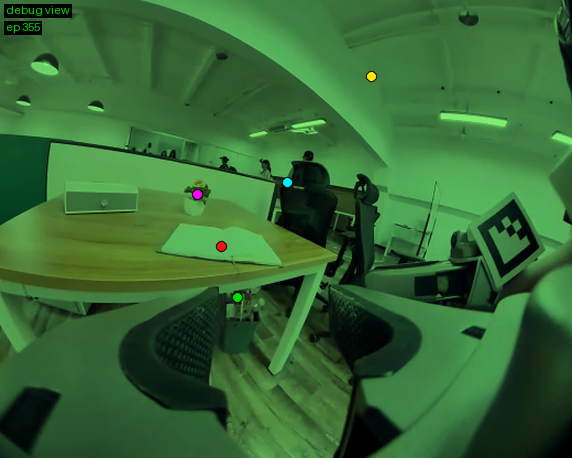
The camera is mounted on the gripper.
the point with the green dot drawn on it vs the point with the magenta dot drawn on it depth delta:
30.1 centimeters
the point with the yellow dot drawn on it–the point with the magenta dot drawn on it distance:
379.1 centimeters
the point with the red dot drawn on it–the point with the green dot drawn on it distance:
60.2 centimeters
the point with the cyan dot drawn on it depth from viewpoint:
125.8 centimeters
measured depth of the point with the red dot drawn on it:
42.2 centimeters
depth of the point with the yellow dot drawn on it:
223.9 centimeters
